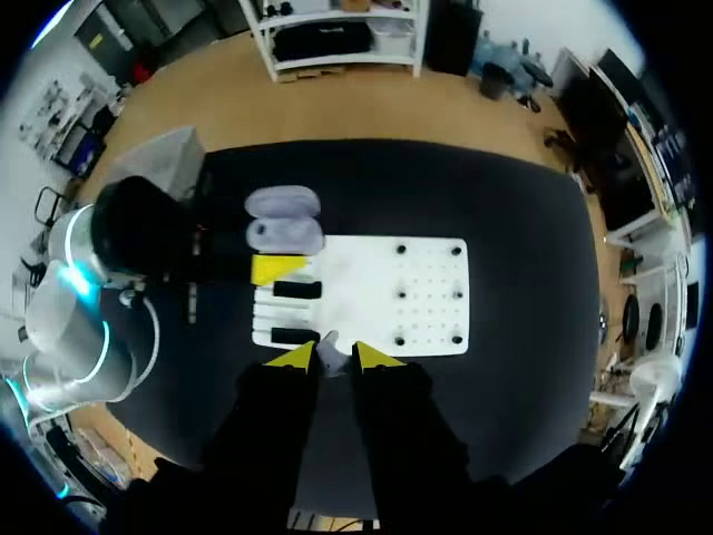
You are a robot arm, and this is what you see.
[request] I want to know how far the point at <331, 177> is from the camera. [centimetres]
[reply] The z-distance from the camera to the point at <331, 177> is 35.6 centimetres.
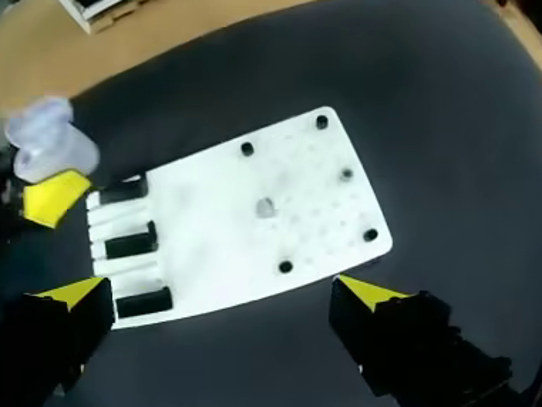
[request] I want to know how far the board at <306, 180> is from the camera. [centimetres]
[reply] The z-distance from the camera to the board at <306, 180> is 28.6 centimetres.
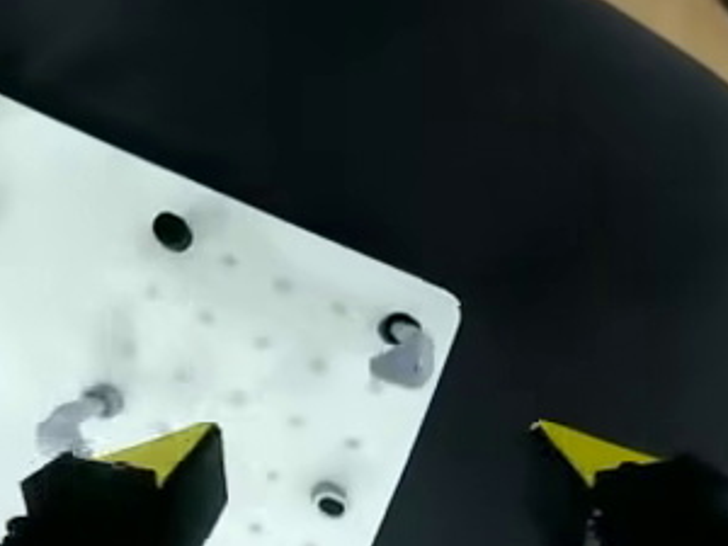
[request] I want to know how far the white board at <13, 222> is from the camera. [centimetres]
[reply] The z-distance from the camera to the white board at <13, 222> is 15.6 centimetres.
